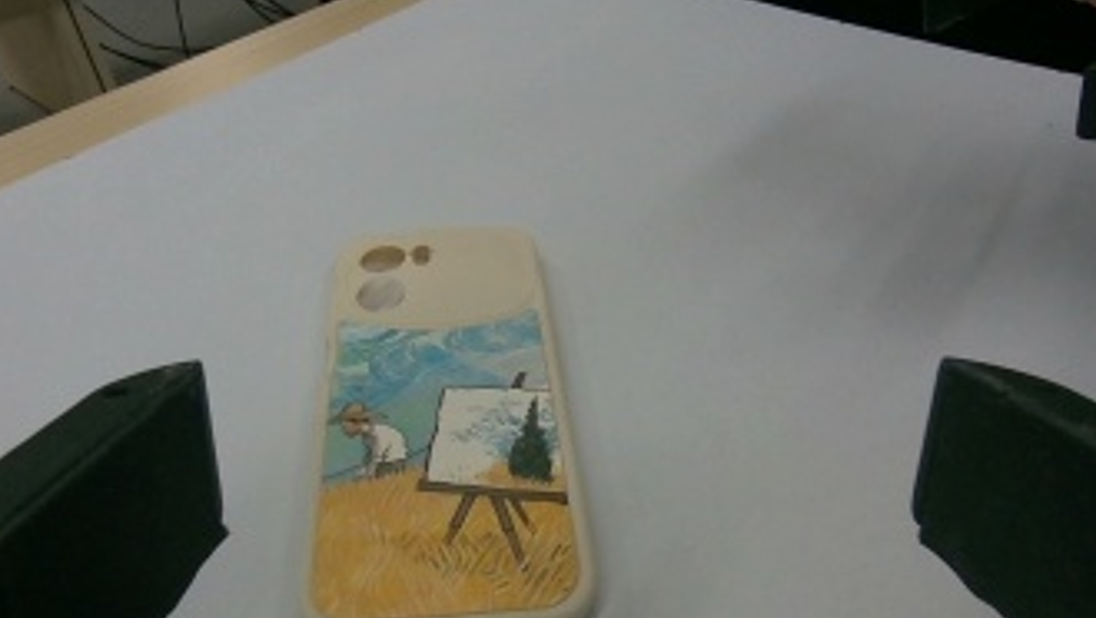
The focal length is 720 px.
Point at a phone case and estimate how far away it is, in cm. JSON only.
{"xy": [453, 543], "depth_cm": 19.4}
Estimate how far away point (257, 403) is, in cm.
24.5
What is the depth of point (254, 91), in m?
0.414
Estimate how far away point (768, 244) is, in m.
0.310
